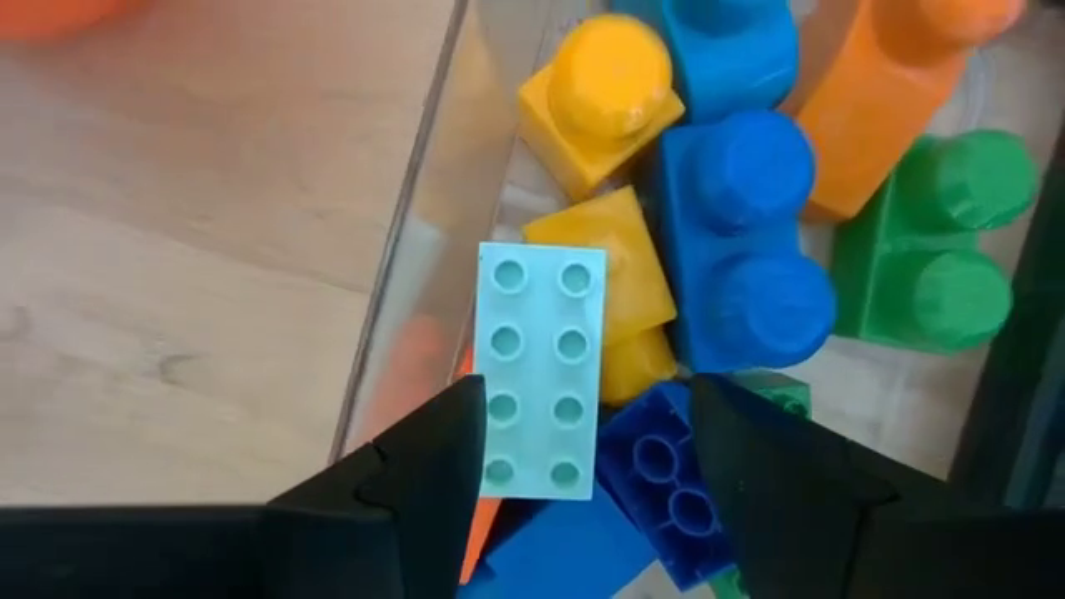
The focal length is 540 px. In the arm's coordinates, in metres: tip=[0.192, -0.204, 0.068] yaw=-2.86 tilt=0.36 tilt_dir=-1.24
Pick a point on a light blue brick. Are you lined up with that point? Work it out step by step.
Light blue brick: at (541, 282)
Where the gripper would land: (579, 378)
Offset right in the picture ≈ -0.010 m
Offset up in the picture ≈ 0.025 m
Picture right, in the arm's axes = (cos(yaw), sin(yaw)) = (cos(-2.86), sin(-2.86)) = (-0.961, -0.278)
Picture up, in the arm's axes = (-sin(yaw), cos(yaw)) = (0.278, -0.961)
Move = offset right × picture right + offset up × picture up = -0.010 × (-0.961, -0.278) + 0.025 × (0.278, -0.961) = (0.017, -0.021) m
New position = tip + move = (0.192, -0.204) + (0.017, -0.021) = (0.209, -0.225) m
Distance to move = √(0.017² + (-0.021)²) = 0.027 m
Lined up (within 0.02 m)? 0.027 ≥ 0.02, so no
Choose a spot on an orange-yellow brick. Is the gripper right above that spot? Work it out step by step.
Orange-yellow brick: at (601, 105)
Where the gripper would land: (579, 378)
Offset right in the picture ≈ 0.004 m
Offset up in the picture ≈ 0.062 m
Picture right, in the arm's axes = (cos(yaw), sin(yaw)) = (cos(-2.86), sin(-2.86)) = (-0.961, -0.278)
Picture up, in the arm's axes = (-sin(yaw), cos(yaw)) = (0.278, -0.961)
Move = offset right × picture right + offset up × picture up = 0.004 × (-0.961, -0.278) + 0.062 × (0.278, -0.961) = (0.013, -0.061) m
New position = tip + move = (0.192, -0.204) + (0.013, -0.061) = (0.205, -0.265) m
Distance to move = √(0.013² + (-0.061)²) = 0.062 m
Lined up (within 0.02 m)? 0.062 ≥ 0.02, so no
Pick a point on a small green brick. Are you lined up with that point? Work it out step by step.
Small green brick: at (777, 385)
Where the gripper would land: (579, 378)
Offset right in the picture ≈ 0.061 m
Offset up in the picture ≈ -0.005 m
Picture right, in the arm's axes = (cos(yaw), sin(yaw)) = (cos(-2.86), sin(-2.86)) = (-0.961, -0.278)
Picture up, in the arm's axes = (-sin(yaw), cos(yaw)) = (0.278, -0.961)
Move = offset right × picture right + offset up × picture up = 0.061 × (-0.961, -0.278) + (-0.005) × (0.278, -0.961) = (-0.060, -0.012) m
New position = tip + move = (0.192, -0.204) + (-0.060, -0.012) = (0.132, -0.216) m
Distance to move = √((-0.060)² + (-0.012)²) = 0.061 m
Lined up (within 0.02 m)? 0.061 ≥ 0.02, so no
